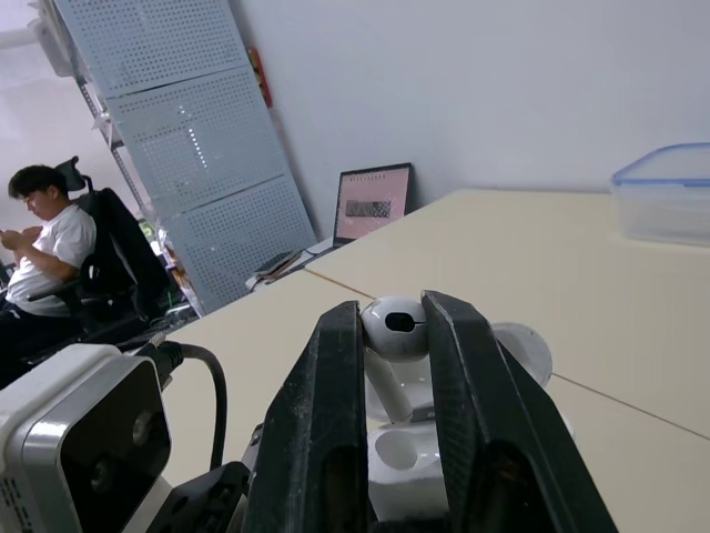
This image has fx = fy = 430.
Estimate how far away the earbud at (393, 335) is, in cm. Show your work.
Real size ≈ 1.5 cm
Edge pixels: (391, 296), (396, 363)
Size in the image = √((396 − 391)² + (363 − 296)²) = 67 px
Distance = focal length × real size ÷ size in the image = 430 × 1.5 ÷ 67 = 9.6 cm
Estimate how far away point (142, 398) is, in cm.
12.6
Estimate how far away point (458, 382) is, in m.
0.069
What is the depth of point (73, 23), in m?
1.198
